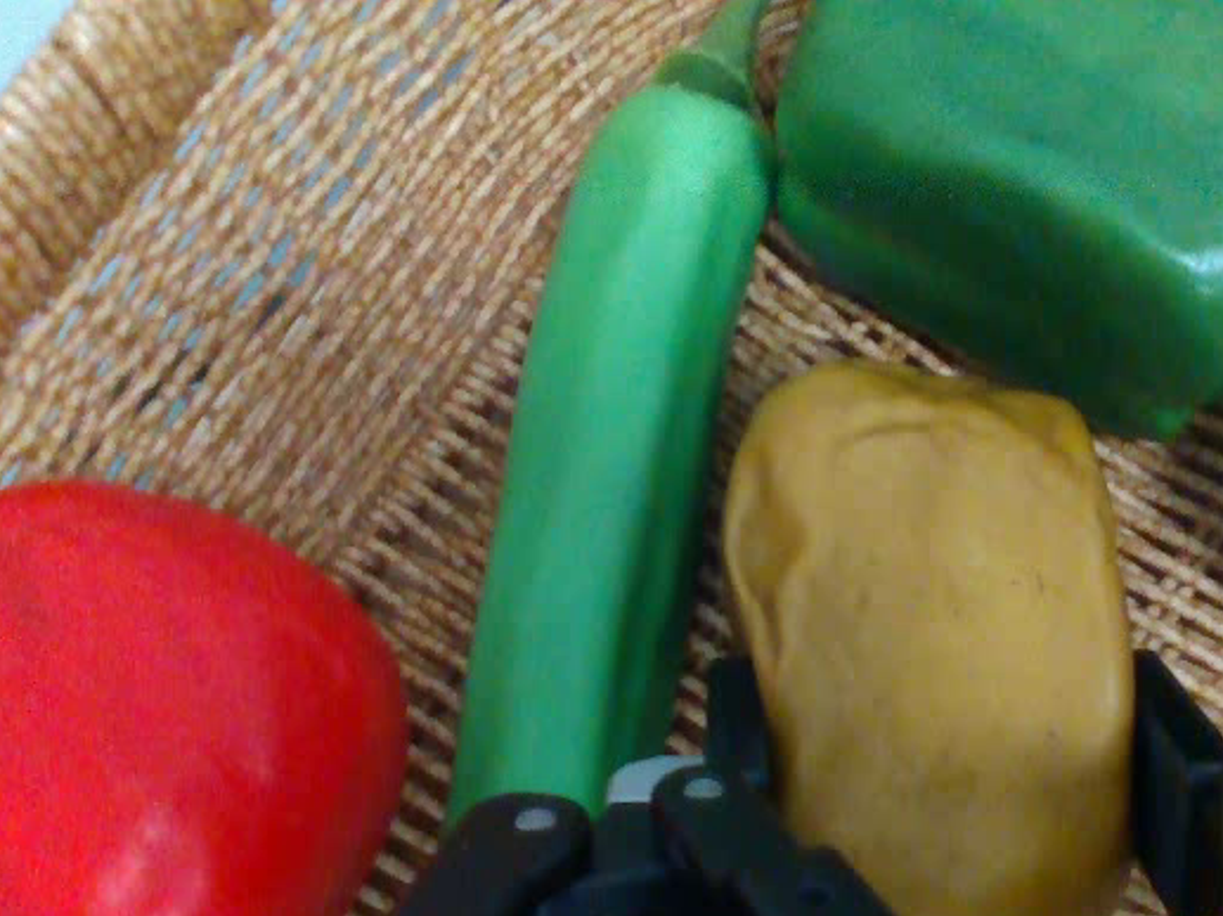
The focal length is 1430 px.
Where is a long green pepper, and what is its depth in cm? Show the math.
Pixel: (620, 448)
Edges: (521, 392), (714, 429)
Size in the image = √((714 − 521)² + (429 − 392)²) = 197 px
Physical size ≈ 3.1 cm
Depth = focal length × physical size ÷ size in the image = 1430 × 3.1 ÷ 197 = 22.5 cm
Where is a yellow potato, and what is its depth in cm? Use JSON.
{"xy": [926, 592], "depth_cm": 17.3}
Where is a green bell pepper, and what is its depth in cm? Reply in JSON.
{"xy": [1079, 162], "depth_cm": 18.8}
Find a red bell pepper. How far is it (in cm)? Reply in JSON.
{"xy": [147, 777], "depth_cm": 16.3}
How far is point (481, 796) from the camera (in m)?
0.20
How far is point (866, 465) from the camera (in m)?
0.18
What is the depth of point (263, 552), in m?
0.19
